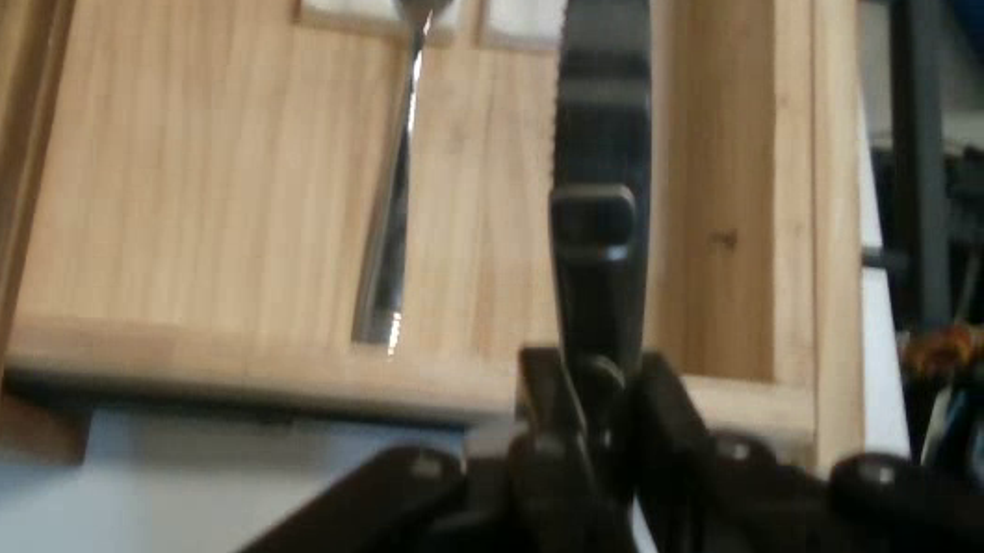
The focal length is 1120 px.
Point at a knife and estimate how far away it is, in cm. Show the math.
Pixel: (598, 214)
Edges: (557, 81), (650, 83)
Size in the image = sqrt((650 - 557)**2 + (83 - 81)**2) = 93 px
Real size ~ 1.4 cm
Depth = focal length * real size / size in the image = 1120 * 1.4 / 93 = 16.9 cm
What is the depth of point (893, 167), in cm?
48.8
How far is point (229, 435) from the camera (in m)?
0.503
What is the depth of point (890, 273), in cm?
48.8
